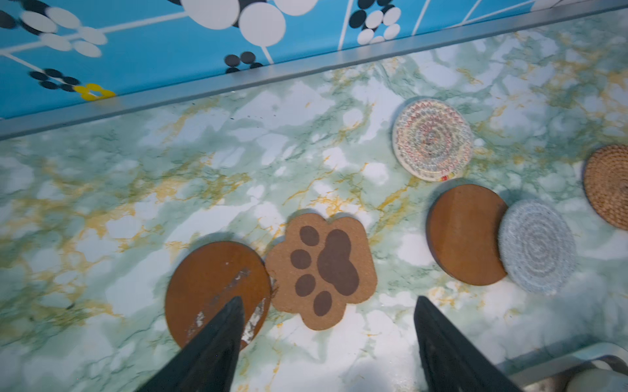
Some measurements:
The depth at point x=319, y=214 is 10.5 inches.
Comparing point x=385, y=308 with point x=349, y=113, the object at greater depth is point x=349, y=113.
From the viewpoint of this photo, point x=254, y=15 is 10.2 inches away.
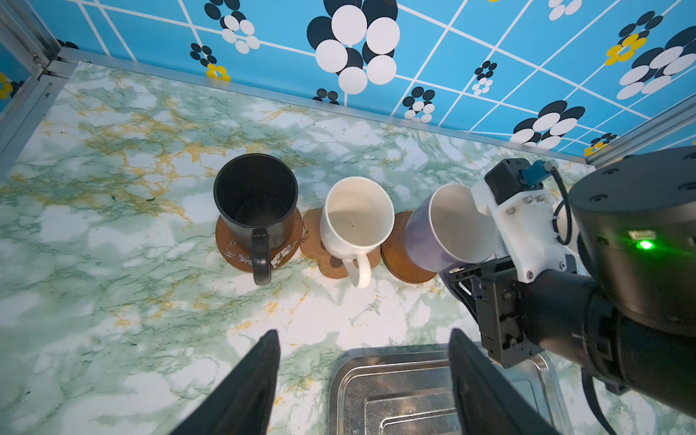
The depth at point x=231, y=31 is 14.9 inches.
Comparing point x=172, y=15 with point x=636, y=45, the object at greater depth is point x=636, y=45.
From the viewpoint of this photo, point x=578, y=340 is 5.8 inches away.
